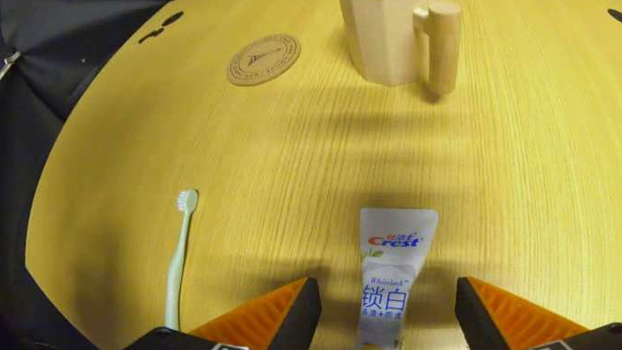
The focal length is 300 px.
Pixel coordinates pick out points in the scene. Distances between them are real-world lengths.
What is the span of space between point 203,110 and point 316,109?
0.417 ft

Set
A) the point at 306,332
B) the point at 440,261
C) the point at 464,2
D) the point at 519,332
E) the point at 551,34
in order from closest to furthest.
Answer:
the point at 519,332
the point at 306,332
the point at 440,261
the point at 551,34
the point at 464,2

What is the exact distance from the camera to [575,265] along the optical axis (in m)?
0.12

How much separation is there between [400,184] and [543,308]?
0.13 metres

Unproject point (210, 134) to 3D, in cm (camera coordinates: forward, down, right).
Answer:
(26.2, -4.1, -9.6)

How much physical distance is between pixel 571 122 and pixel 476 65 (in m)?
0.11

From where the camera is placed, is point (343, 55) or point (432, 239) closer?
point (432, 239)

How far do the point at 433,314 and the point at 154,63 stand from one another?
50.2 centimetres

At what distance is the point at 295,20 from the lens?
12.93 inches

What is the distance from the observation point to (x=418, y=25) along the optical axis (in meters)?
0.17

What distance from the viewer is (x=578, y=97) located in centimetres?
16.9

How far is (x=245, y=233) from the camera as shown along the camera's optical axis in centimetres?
20.3

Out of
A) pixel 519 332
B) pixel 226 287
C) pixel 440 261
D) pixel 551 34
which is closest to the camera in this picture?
pixel 519 332

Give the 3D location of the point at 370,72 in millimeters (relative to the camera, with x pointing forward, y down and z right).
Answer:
(227, -98, 47)

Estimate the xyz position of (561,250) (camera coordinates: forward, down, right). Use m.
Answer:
(0.128, 0.060, 0.152)

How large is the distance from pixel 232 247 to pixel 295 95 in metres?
0.16

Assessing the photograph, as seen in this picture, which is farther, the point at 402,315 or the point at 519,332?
the point at 402,315

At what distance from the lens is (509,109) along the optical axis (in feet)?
0.61

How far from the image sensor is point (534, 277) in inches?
5.06

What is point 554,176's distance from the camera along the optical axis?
0.15 m

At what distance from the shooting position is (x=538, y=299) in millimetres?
121

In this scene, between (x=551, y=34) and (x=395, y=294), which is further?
(x=551, y=34)

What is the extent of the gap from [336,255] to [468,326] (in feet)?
0.31
